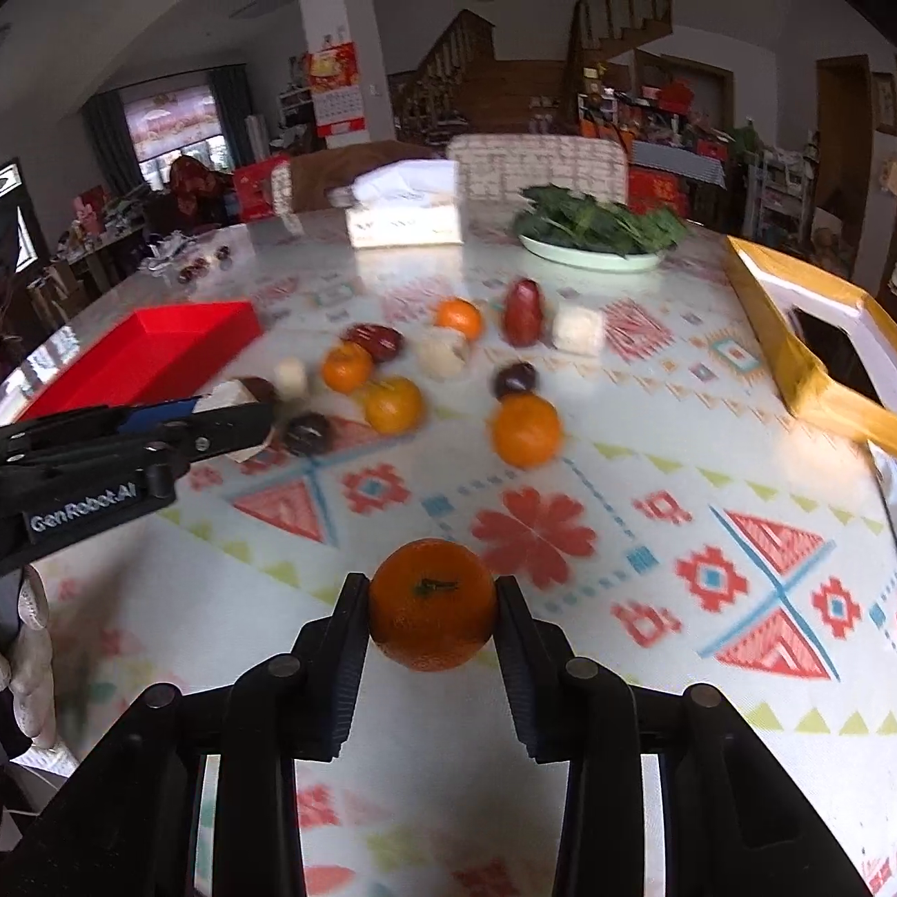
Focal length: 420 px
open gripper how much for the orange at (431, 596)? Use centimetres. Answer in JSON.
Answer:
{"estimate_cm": 3.3}
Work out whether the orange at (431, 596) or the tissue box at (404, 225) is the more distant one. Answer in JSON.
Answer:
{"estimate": "tissue box"}
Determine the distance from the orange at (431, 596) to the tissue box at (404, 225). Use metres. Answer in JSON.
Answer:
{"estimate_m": 0.477}
